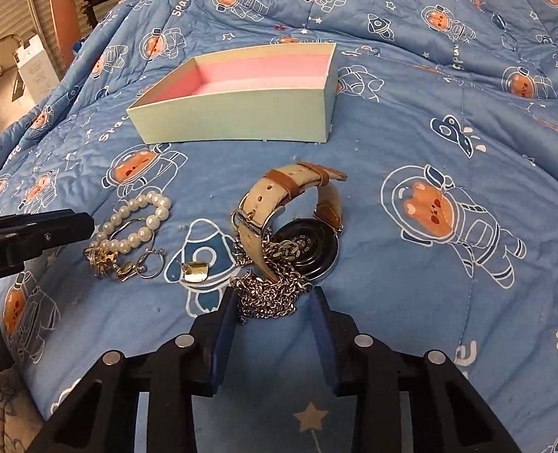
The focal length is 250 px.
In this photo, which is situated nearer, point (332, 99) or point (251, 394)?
point (251, 394)

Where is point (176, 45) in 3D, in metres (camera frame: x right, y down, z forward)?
(-0.215, -0.386, 0.398)

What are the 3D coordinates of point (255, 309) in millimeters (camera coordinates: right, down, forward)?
(-11, 40, 115)

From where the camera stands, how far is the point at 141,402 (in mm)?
86

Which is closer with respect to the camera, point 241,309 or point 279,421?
point 279,421

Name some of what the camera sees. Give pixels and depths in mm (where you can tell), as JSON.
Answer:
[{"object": "silver chain", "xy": [269, 295]}, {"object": "tan strap", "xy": [264, 198], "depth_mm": 98}, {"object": "pearl bracelet", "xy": [138, 222]}]

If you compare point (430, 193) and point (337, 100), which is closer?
point (430, 193)

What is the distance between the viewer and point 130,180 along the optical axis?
0.200 metres

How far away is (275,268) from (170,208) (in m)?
0.094

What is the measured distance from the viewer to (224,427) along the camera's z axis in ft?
0.265

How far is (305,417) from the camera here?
8.2cm

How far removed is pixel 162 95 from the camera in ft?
0.807

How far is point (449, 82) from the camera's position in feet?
0.670

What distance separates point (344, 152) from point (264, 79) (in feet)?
0.618

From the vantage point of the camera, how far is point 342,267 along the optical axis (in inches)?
4.98

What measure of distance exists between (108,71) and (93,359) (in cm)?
58.0

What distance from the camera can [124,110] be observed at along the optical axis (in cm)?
31.3

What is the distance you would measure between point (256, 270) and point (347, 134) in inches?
5.38
